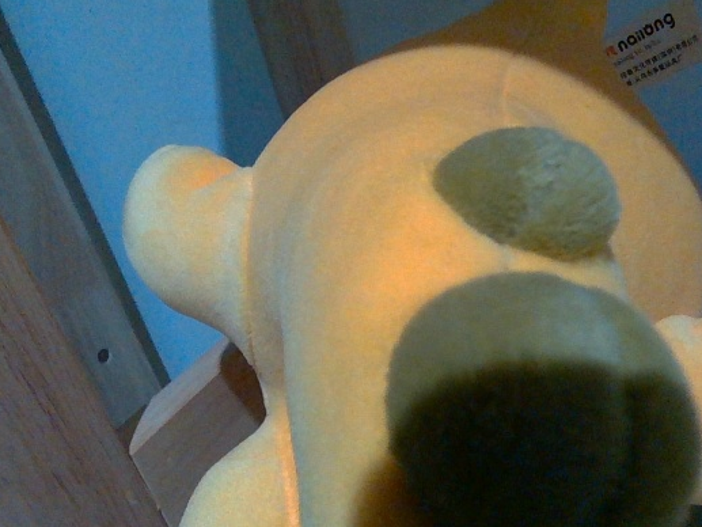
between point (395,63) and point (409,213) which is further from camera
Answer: point (395,63)
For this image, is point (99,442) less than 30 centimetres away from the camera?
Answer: yes
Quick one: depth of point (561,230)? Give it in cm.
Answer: 6.0
